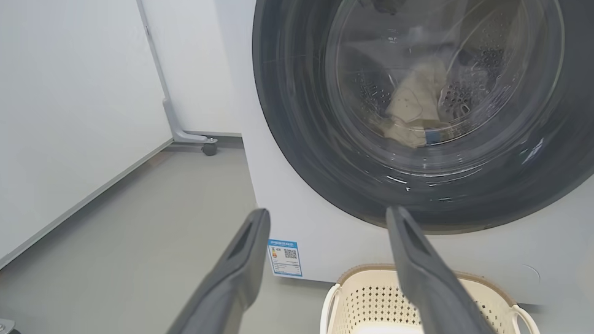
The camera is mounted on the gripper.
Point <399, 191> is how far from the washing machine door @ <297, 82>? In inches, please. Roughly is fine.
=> Close to 8 in.
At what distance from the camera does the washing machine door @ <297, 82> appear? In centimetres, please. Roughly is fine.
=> 42 cm from the camera.
